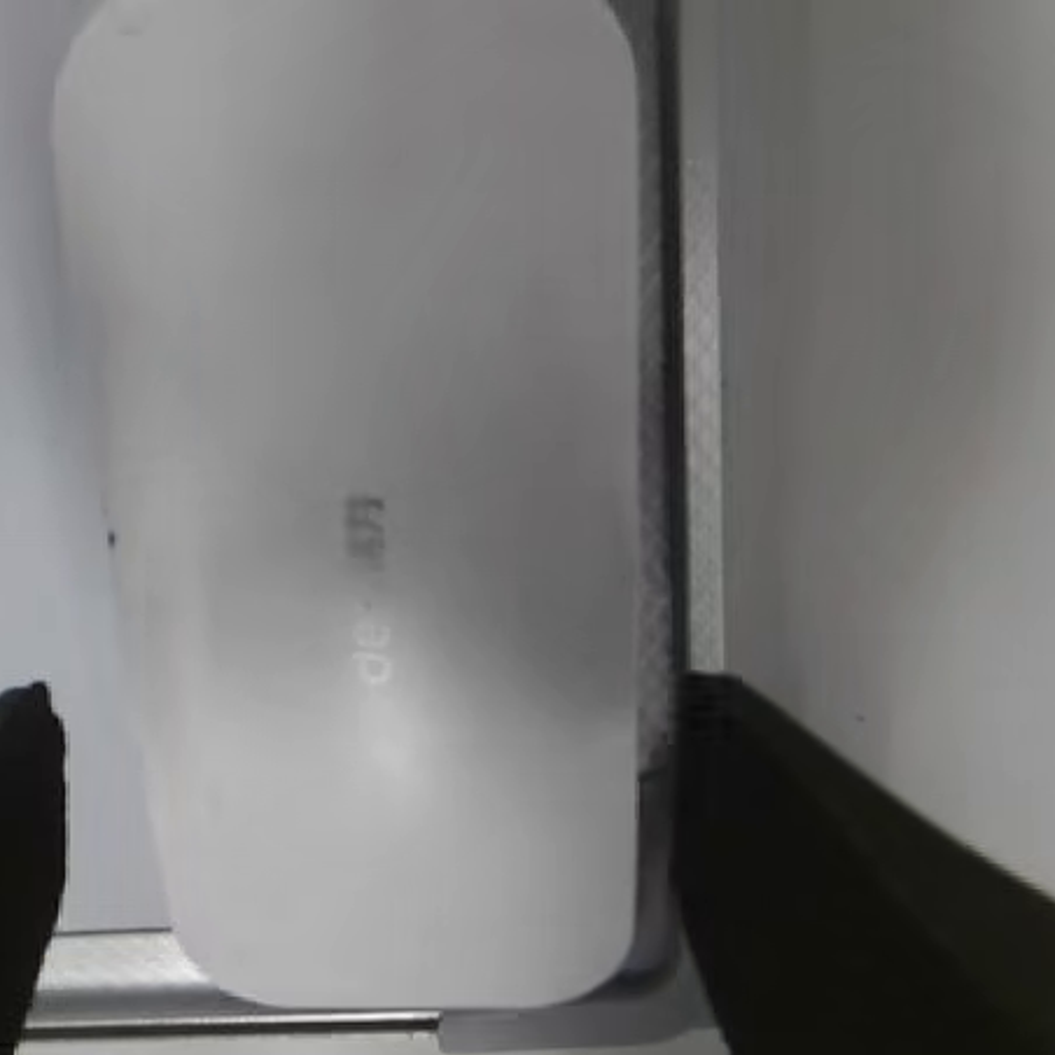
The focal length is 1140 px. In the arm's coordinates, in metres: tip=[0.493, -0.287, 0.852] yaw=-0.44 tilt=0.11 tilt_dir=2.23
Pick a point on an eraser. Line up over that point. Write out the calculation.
Eraser: pixel (358, 465)
Spot straight below the gripper: (374, 680)
Gap right in the image ≈ -0.001 m
Gap up in the image ≈ 0.026 m
Image right, in the arm's axes = (cos(yaw), sin(yaw)) = (cos(-0.44), sin(-0.44)) = (0.905, -0.426)
Image up, in the arm's axes = (-sin(yaw), cos(yaw)) = (0.426, 0.905)
Move = gap right · image right + gap up · image up = -0.001 · (0.905, -0.426) + 0.026 · (0.426, 0.905) = (0.010, 0.024) m
Target = tip + move = (0.493, -0.287) + (0.010, 0.024) = (0.503, -0.263) m
Length of the move = √(0.010² + 0.024²) = 0.026 m
Lined up to begin with (within 0.02 m)? 0.026 ≥ 0.02, so no
